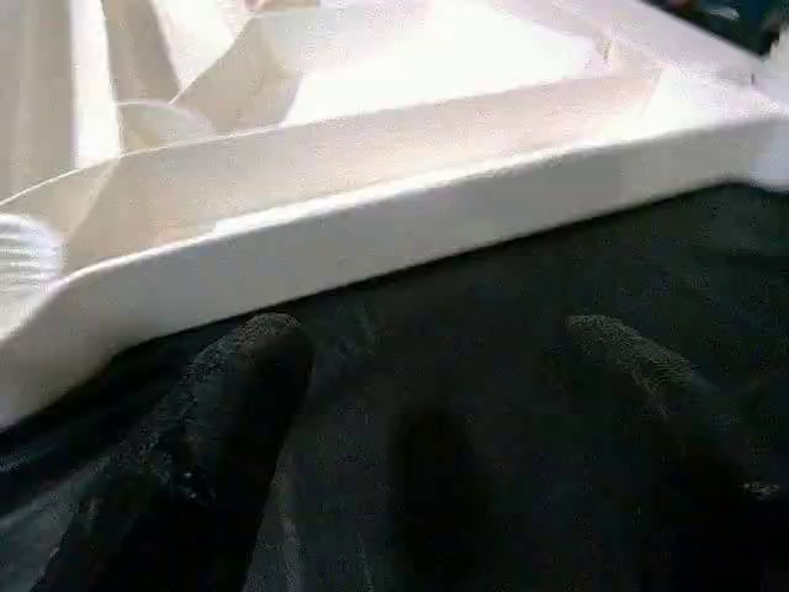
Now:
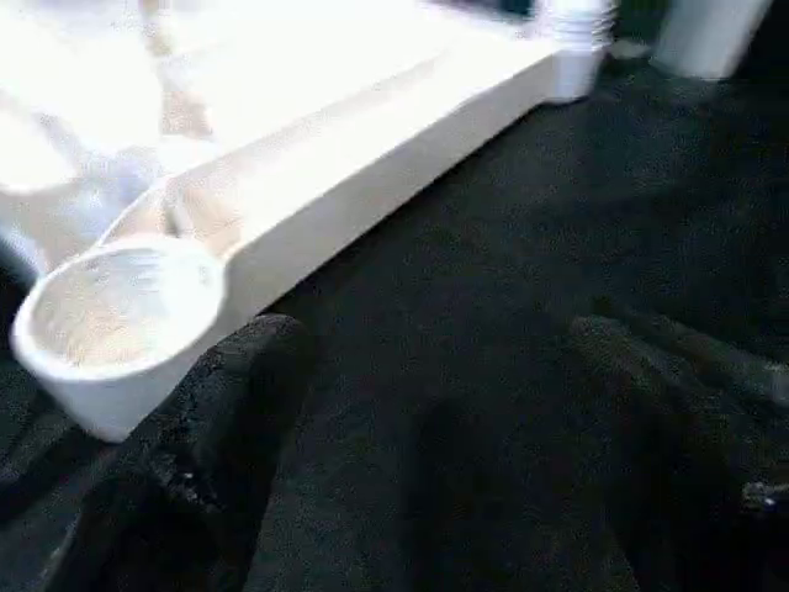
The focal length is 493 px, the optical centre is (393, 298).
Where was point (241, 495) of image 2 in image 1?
on the gripper
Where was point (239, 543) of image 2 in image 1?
on the gripper
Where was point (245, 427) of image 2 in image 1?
on the gripper
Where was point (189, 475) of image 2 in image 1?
on the gripper
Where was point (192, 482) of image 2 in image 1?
on the gripper
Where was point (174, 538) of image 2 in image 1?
on the gripper
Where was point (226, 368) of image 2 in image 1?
on the gripper
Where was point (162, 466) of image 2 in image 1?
on the gripper
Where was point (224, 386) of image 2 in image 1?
on the gripper
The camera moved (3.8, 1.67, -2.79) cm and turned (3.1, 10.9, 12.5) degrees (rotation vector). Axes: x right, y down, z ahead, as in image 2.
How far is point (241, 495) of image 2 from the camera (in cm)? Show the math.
Match in image 1: it moves with the camera, so can't triangulate
Depth by eye ≈ 6.9 cm
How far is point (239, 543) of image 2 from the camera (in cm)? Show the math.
Match in image 1: it moves with the camera, so can't triangulate
Depth by eye ≈ 6.8 cm
